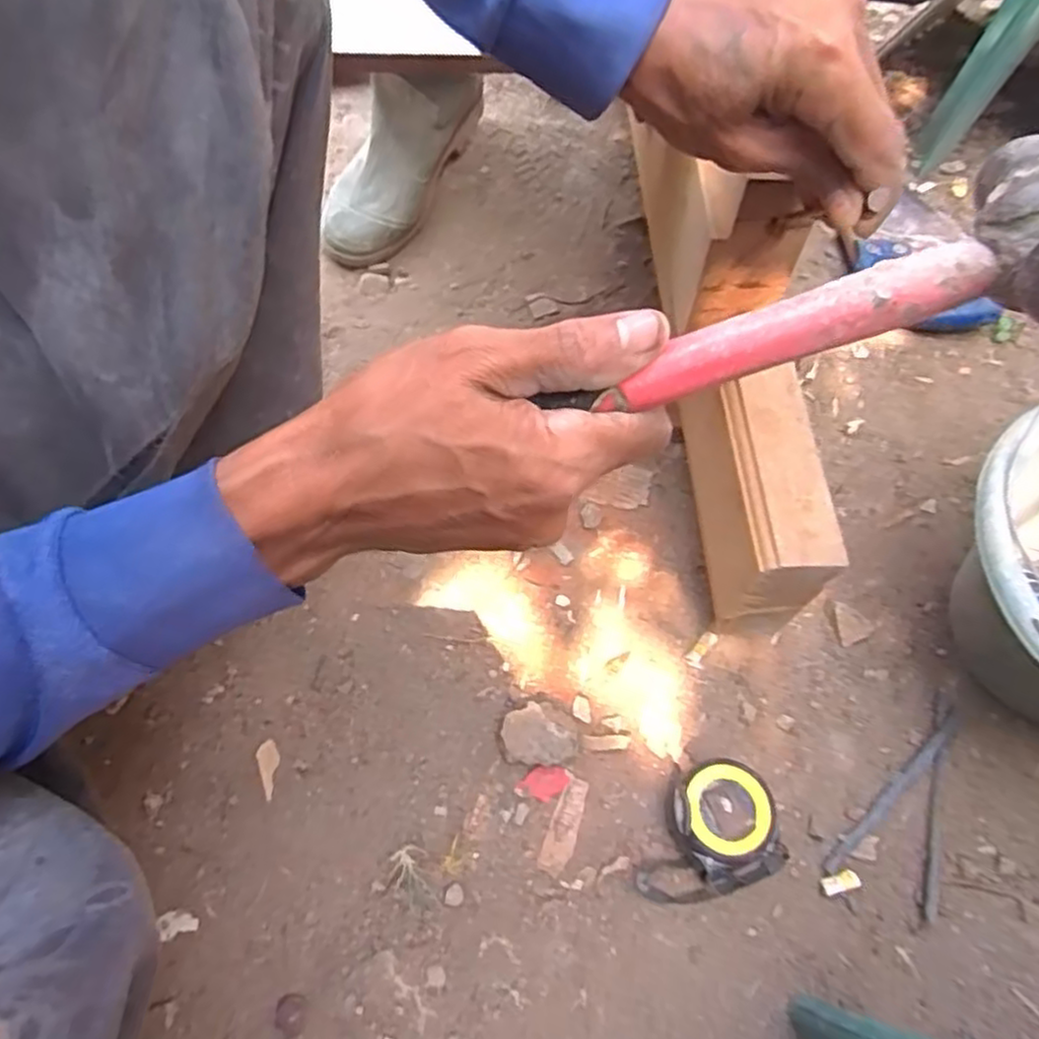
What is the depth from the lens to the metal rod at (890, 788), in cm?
53.1
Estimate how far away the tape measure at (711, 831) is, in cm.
50.7
